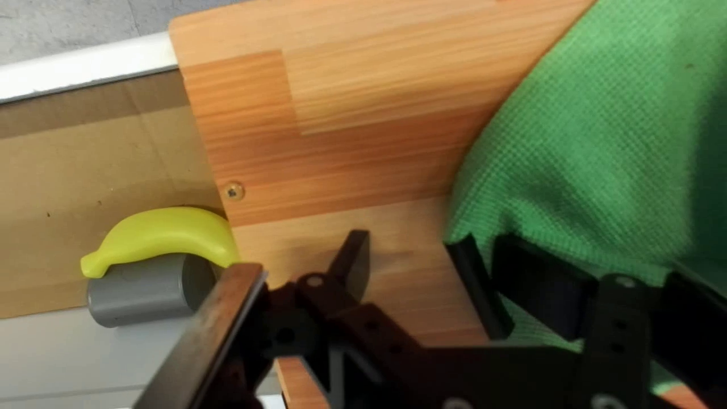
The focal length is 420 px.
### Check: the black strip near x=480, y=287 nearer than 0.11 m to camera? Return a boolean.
False

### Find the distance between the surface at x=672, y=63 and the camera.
0.135 m

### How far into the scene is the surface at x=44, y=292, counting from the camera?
0.302 m

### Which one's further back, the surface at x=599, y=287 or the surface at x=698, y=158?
The surface at x=698, y=158

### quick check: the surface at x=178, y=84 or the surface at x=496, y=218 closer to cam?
The surface at x=496, y=218

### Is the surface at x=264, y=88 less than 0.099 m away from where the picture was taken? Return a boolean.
False

